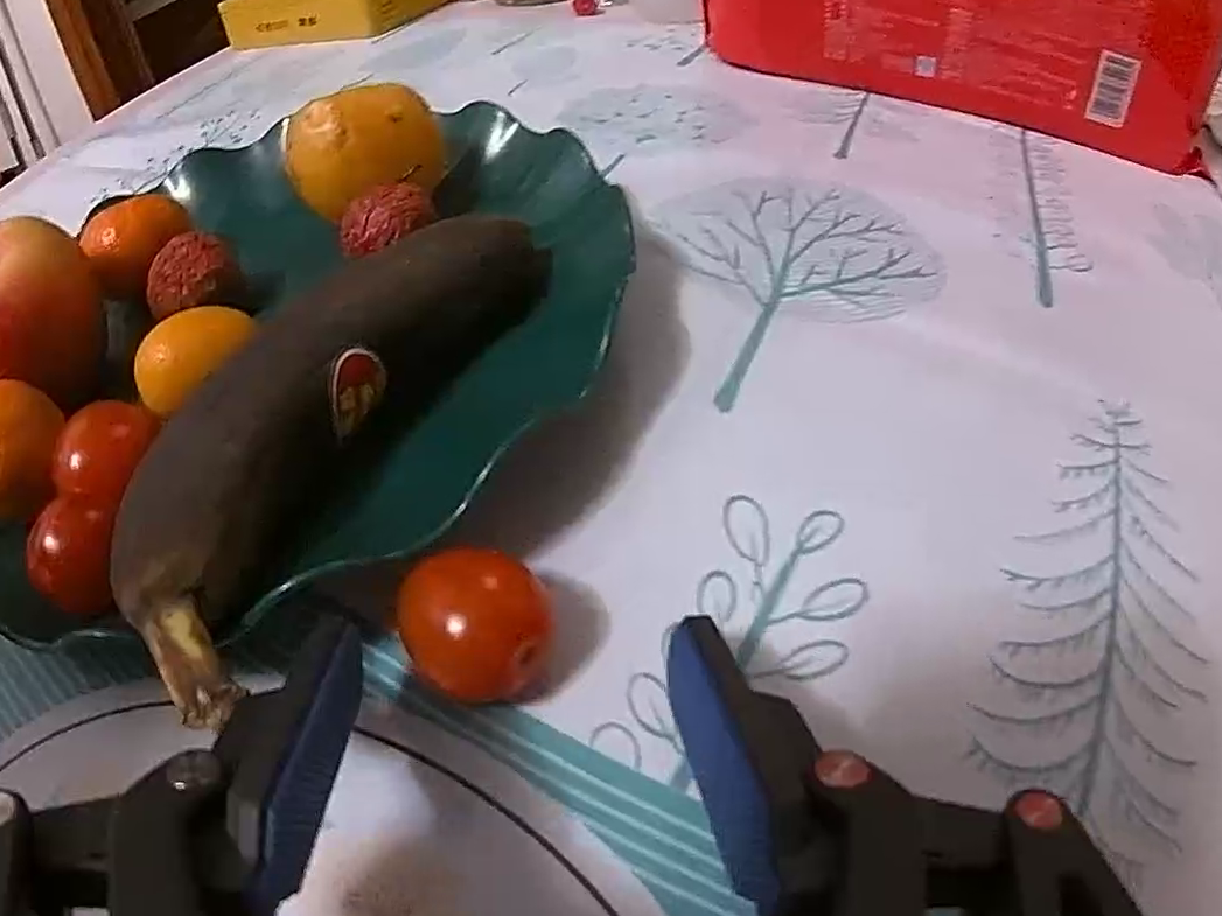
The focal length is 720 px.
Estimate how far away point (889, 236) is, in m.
0.212
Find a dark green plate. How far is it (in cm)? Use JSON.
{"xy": [501, 166], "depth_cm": 23.6}
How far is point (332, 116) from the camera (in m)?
0.208
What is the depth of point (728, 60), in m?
0.327
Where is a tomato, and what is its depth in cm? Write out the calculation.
Position in the image: (468, 608)
Edge pixels: (397, 625), (551, 625)
Size in the image = 551 - 397 = 154 px
Actual size ≈ 2.8 cm
Depth = focal length * actual size / size in the image = 720 * 2.8 / 154 = 13.1 cm
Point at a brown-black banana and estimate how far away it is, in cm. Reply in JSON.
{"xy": [351, 355], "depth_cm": 15.9}
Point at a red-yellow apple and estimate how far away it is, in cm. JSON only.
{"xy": [21, 308], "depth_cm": 16.9}
